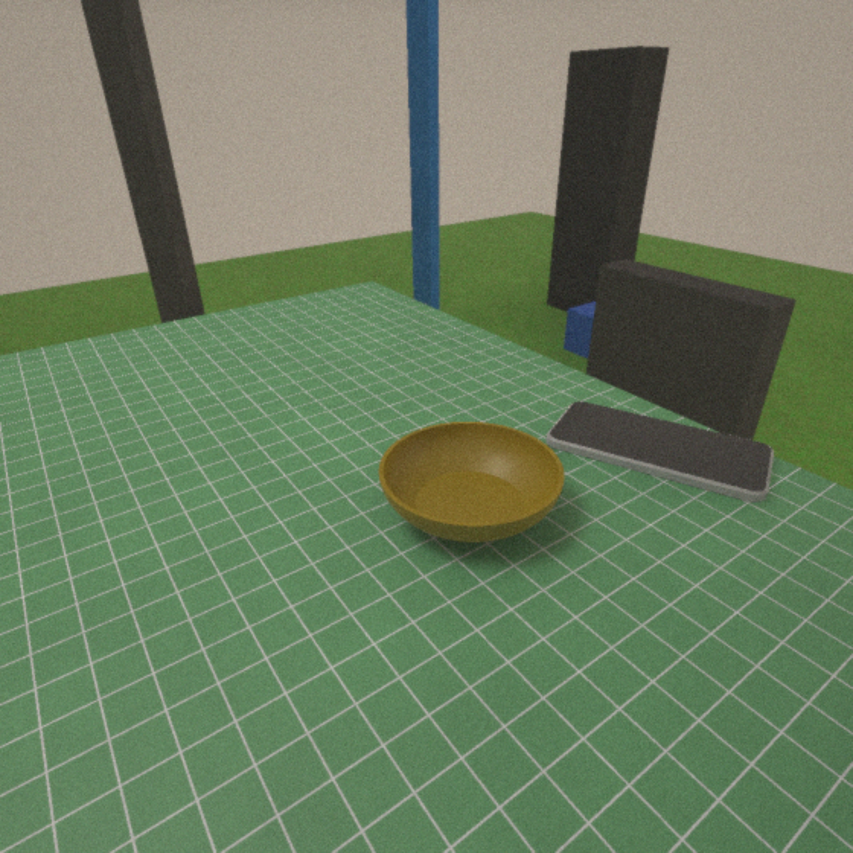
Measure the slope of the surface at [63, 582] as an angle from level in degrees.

around 0°

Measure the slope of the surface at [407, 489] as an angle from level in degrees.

around 38°

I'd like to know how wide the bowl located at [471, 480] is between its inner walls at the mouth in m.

around 0.103 meters

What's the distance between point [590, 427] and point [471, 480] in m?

around 0.108 meters

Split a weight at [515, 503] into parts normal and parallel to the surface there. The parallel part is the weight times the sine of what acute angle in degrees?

around 2°

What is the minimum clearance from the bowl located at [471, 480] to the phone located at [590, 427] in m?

around 0.041 meters

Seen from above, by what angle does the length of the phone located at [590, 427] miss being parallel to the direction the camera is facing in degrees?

around 59°

